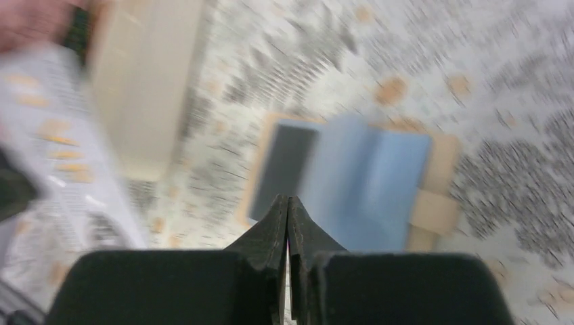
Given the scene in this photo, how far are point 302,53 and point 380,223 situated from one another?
0.18 metres

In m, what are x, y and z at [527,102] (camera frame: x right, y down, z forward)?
(0.139, -0.037, 0.169)

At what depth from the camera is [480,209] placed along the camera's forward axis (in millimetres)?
169

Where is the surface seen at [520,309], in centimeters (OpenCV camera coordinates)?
(11.9, 7.4, 14.9)

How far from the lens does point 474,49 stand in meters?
0.19

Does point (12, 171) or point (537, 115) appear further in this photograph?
point (537, 115)

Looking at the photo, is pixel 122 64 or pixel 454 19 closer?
pixel 454 19

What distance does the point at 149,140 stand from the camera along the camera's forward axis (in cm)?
31.2

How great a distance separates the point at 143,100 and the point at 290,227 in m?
0.27

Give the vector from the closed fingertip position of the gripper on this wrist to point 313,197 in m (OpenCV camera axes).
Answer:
(0.019, 0.006, 0.073)

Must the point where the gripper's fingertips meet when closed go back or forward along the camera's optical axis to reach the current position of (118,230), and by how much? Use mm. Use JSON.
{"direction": "back", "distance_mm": 24}

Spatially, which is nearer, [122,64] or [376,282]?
[376,282]

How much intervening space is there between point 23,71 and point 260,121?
196 mm

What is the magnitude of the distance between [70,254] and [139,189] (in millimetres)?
188

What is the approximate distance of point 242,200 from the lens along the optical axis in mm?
272

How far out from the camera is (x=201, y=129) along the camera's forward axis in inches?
13.30

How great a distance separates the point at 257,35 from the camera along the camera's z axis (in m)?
0.33

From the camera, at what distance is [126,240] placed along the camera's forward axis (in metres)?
0.13

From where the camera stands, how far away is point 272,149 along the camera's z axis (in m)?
0.26

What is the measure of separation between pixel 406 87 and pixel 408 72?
1.3cm

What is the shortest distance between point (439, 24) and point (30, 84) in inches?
9.50

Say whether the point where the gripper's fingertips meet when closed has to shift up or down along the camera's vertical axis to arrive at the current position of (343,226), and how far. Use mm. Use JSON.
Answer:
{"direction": "down", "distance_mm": 23}

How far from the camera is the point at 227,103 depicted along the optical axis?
12.73 inches

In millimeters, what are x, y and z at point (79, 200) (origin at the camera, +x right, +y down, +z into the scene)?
(-90, 15, 124)

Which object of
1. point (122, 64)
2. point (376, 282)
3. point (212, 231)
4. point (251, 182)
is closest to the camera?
point (376, 282)

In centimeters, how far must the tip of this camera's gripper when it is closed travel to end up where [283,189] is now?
9.2

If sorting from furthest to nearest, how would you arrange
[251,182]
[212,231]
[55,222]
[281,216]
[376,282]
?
[55,222], [212,231], [251,182], [281,216], [376,282]
